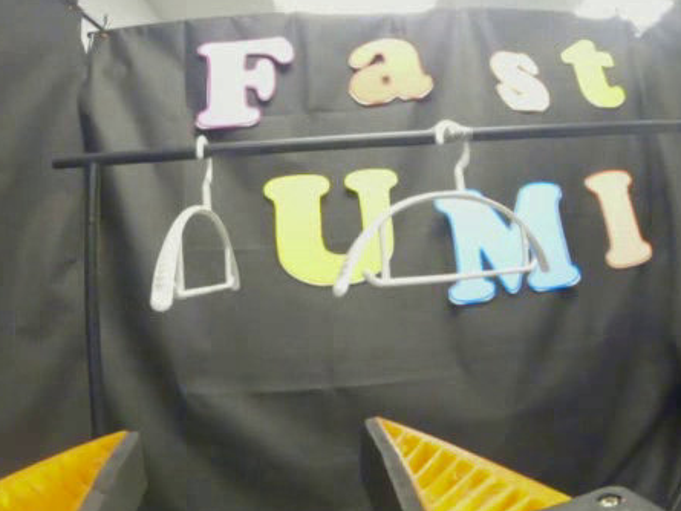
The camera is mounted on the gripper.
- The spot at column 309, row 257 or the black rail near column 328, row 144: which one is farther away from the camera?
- The spot at column 309, row 257, it's more distant.
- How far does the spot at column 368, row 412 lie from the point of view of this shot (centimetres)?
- Its depth is about 105.6 centimetres.
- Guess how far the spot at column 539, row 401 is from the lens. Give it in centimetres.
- The depth is 107.1 centimetres.
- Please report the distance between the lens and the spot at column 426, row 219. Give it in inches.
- The camera is 47.2 inches from the spot at column 426, row 219.
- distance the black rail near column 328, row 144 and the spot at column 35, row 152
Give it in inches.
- About 34.8 inches, straight-line.
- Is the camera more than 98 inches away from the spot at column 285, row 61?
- no
